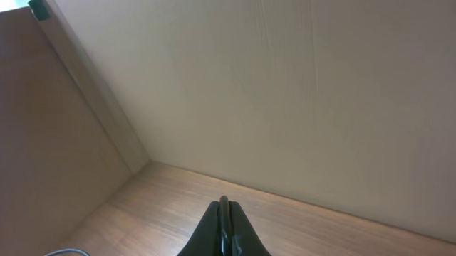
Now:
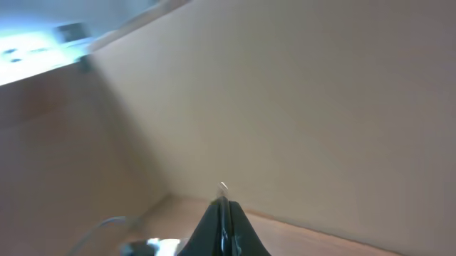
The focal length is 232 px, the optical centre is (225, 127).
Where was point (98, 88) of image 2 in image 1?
[60, 42]
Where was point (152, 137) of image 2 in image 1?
[128, 102]
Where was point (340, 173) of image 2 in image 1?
[336, 143]
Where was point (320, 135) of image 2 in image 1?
[318, 101]
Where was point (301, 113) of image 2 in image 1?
[297, 75]
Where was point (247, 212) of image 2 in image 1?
[232, 182]
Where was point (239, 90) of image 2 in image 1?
[227, 47]
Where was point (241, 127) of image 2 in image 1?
[227, 91]
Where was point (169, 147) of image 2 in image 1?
[147, 113]
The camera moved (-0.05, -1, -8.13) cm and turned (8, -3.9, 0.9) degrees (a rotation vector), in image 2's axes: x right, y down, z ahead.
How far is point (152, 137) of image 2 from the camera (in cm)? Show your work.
Match in image 1: (128, 102)
Lens distortion: small
With the camera's turn undone = (128, 102) rotated by (-8, 3.9, -0.9) degrees = (146, 136)
Parallax in x = 146 - 152 = -6 px, too small to triangulate
Estimated depth ≈ 105.4 cm
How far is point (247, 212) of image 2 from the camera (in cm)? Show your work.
Match in image 1: (232, 182)
Lens distortion: small
With the camera's turn undone = (232, 182) rotated by (-8, 3.9, -0.9) degrees = (250, 218)
Parallax in y = 218 - 212 = 6 px, too small to triangulate
Estimated depth ≈ 91.2 cm
